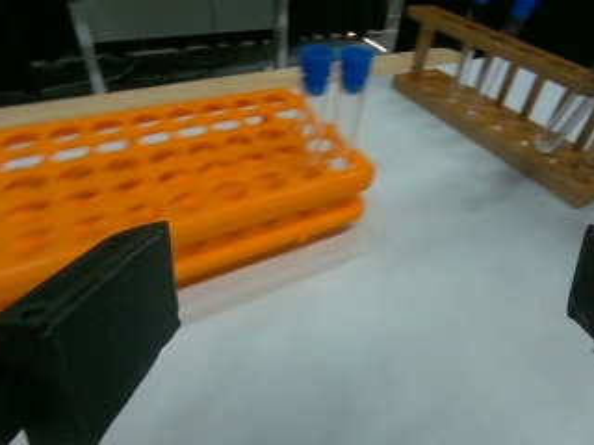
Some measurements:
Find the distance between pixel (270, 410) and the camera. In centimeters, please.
18.0 cm

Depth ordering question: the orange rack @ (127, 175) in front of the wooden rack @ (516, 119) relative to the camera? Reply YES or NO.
YES

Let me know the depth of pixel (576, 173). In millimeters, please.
304 mm

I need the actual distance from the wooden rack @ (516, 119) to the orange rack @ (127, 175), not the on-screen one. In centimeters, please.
35.1 cm

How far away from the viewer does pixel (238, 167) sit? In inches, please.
9.3 in

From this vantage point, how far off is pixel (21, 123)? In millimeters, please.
387 mm

